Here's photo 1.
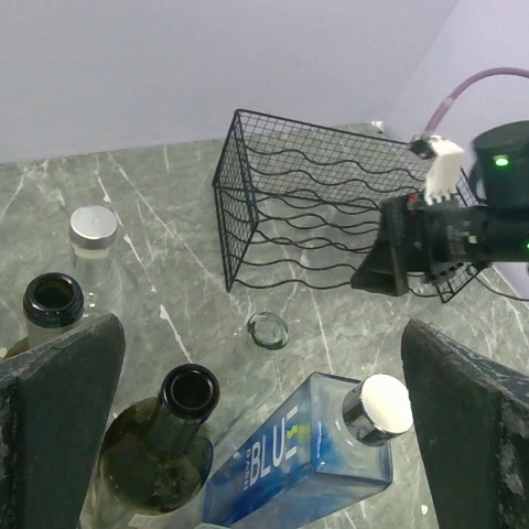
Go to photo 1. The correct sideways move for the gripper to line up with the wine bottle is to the left.
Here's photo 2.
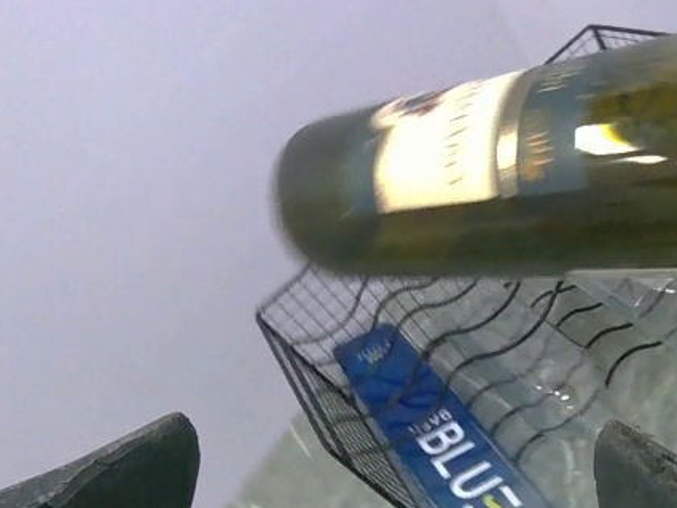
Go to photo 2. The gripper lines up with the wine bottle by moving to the right.
